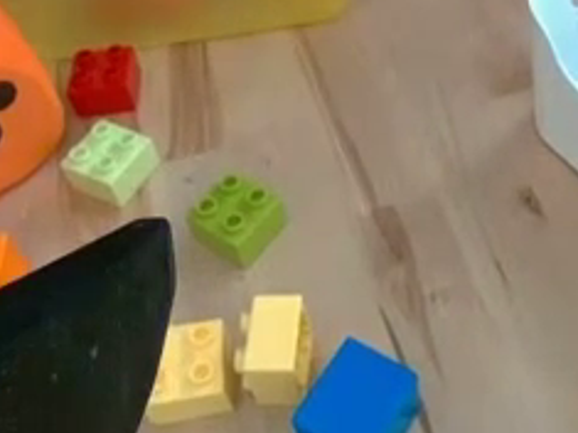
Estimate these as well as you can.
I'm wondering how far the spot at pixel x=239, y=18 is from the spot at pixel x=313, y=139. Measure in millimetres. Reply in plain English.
In the real scene, the spot at pixel x=313, y=139 and the spot at pixel x=239, y=18 are separated by 93mm, point to point.
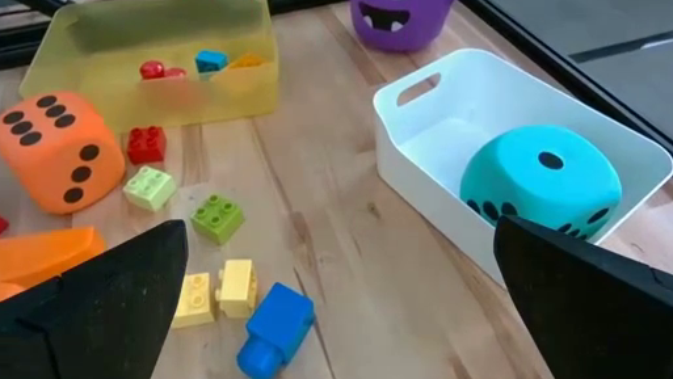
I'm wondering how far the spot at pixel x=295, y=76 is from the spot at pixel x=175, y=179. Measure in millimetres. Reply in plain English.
In the real scene, the spot at pixel x=175, y=179 and the spot at pixel x=295, y=76 are separated by 196mm, point to point.
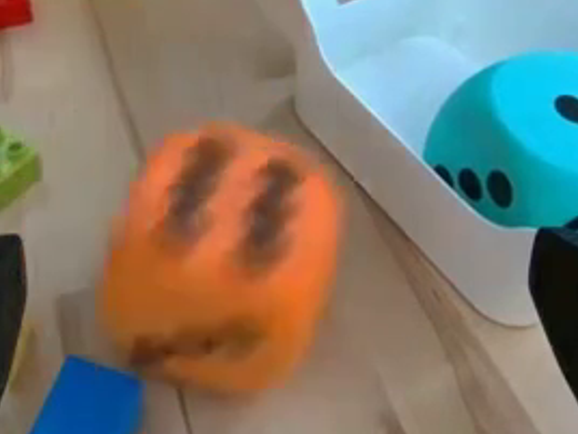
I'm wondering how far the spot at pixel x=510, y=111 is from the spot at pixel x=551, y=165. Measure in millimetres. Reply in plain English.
In the real scene, the spot at pixel x=551, y=165 and the spot at pixel x=510, y=111 are separated by 30mm, point to point.
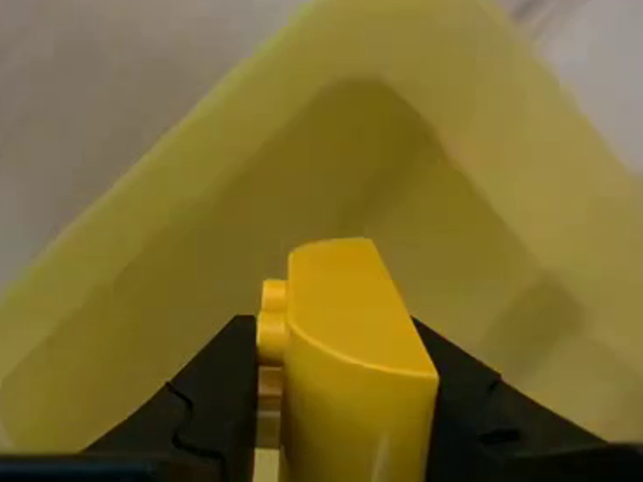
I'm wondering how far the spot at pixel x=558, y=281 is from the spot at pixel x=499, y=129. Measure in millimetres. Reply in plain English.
In the real scene, the spot at pixel x=499, y=129 and the spot at pixel x=558, y=281 are separated by 48mm, point to point.
